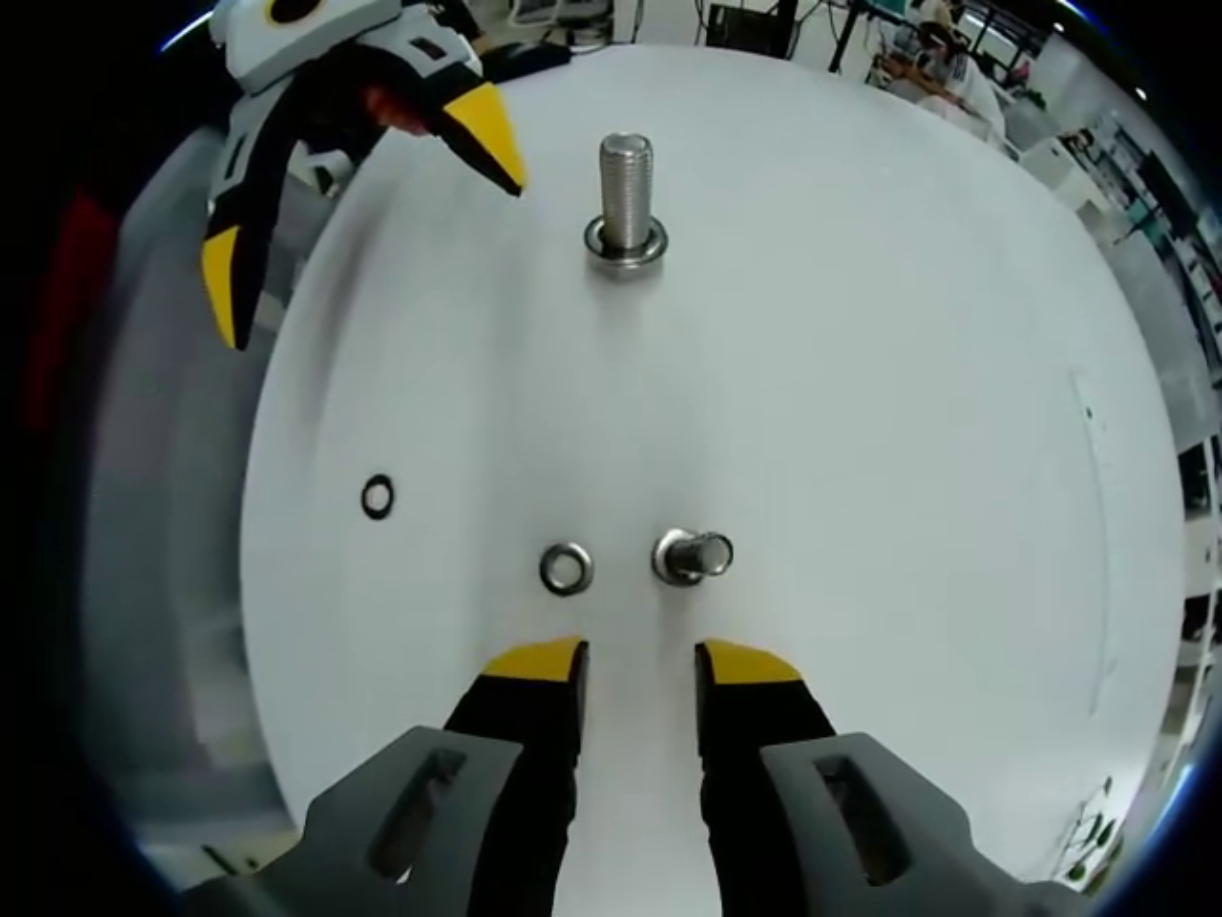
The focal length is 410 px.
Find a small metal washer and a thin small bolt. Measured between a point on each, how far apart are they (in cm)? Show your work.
Small metal washer: at (566, 549), depth ≈ 14.2 cm
Thin small bolt: at (625, 153), depth ≈ 10.9 cm
Offset across the image ≈ 13.8 cm
Depth offset = 14.2 - 10.9 = 3.3 cm
Straight-line distance = √(offset across the image² + depth offset²) = √(13.8² + 3.3²) = 14.2 cm
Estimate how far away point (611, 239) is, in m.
0.154
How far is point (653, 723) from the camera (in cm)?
12.6
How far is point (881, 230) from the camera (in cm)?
18.7
